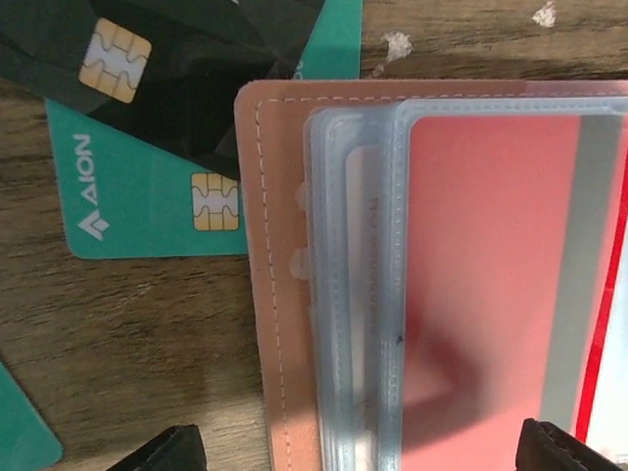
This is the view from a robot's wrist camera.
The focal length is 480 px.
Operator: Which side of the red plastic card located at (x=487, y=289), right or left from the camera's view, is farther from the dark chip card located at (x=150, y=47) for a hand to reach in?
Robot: right
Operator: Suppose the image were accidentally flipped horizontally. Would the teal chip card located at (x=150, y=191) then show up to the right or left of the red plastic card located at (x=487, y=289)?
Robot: right
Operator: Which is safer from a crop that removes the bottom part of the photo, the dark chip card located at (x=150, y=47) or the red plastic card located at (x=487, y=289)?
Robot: the dark chip card
